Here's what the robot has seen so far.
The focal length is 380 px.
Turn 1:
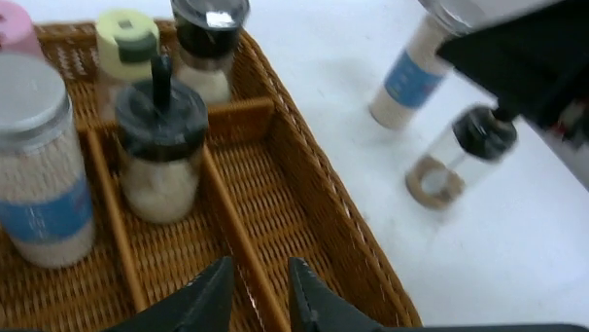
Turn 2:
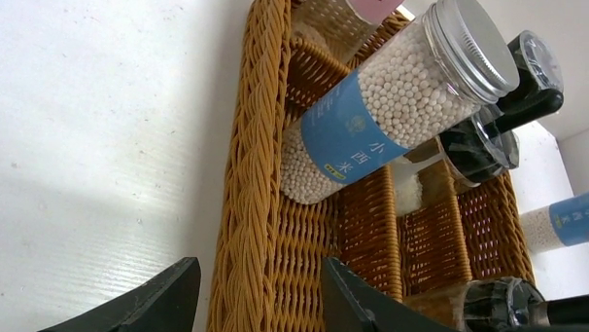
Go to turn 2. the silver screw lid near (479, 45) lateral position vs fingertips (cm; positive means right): 10
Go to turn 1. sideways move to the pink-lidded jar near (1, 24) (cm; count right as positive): -18
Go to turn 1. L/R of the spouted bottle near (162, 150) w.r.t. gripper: left
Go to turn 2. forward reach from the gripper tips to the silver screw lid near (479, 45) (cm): 9
